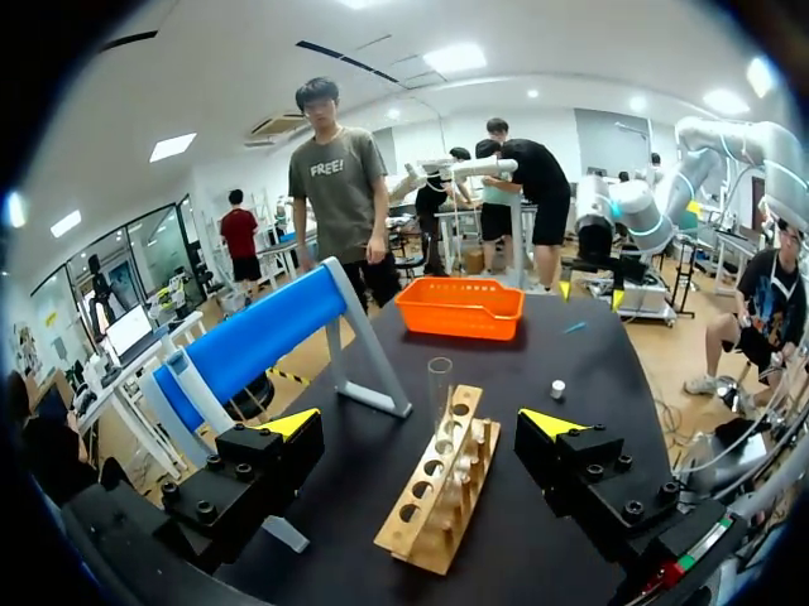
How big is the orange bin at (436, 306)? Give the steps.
Real span ≈ 32.2 cm
Edges: (396, 300), (521, 312)
Span in pixels = √((521 − 396)² + (312 − 300)²) = 126 px
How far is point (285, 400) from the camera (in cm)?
165.6
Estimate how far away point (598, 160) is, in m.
3.656
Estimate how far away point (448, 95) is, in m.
3.045
